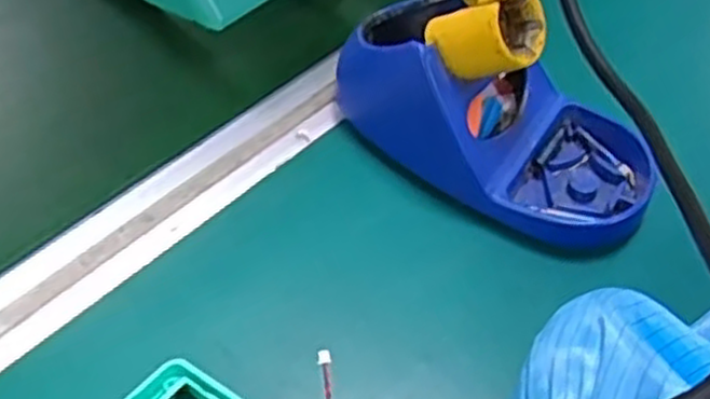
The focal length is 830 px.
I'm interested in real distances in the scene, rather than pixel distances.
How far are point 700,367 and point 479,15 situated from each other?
6.63 inches

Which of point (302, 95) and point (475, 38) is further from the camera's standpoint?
point (302, 95)

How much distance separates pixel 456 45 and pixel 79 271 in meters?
0.185

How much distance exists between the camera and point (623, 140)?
1.286 feet

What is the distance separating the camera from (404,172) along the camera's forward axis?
1.281 feet

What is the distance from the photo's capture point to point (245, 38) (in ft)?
1.494

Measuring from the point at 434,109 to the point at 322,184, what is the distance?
0.225 feet

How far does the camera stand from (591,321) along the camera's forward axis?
0.242 m

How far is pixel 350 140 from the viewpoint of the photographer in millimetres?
407

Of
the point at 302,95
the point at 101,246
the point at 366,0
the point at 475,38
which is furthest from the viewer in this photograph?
the point at 366,0

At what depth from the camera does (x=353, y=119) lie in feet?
1.334

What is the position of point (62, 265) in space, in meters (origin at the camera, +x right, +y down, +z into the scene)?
(-0.122, 0.028, 0.365)

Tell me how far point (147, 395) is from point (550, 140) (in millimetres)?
212

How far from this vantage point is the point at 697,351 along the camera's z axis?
0.748 feet

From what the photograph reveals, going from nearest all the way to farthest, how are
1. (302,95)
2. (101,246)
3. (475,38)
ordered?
(475,38), (101,246), (302,95)

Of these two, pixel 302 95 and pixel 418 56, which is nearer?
pixel 418 56

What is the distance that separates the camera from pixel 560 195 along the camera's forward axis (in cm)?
38.2

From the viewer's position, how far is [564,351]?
246 mm

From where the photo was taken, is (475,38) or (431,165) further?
(431,165)

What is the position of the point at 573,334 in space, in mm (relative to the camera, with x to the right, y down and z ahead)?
(66, 41, 246)

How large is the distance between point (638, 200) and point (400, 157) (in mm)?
112

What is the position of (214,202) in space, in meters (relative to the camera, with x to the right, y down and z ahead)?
(-0.063, 0.001, 0.386)

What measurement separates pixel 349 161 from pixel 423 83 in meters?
0.064
